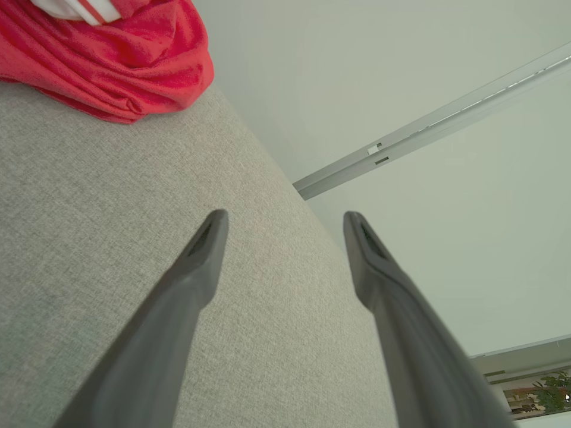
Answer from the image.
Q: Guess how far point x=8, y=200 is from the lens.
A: 12.8 cm.
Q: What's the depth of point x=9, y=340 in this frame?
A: 11.3 cm.
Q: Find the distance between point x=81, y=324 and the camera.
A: 13.8 cm.
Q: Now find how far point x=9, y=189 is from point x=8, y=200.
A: 0.6 cm.
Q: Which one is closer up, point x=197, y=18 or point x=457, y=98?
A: Point x=197, y=18.
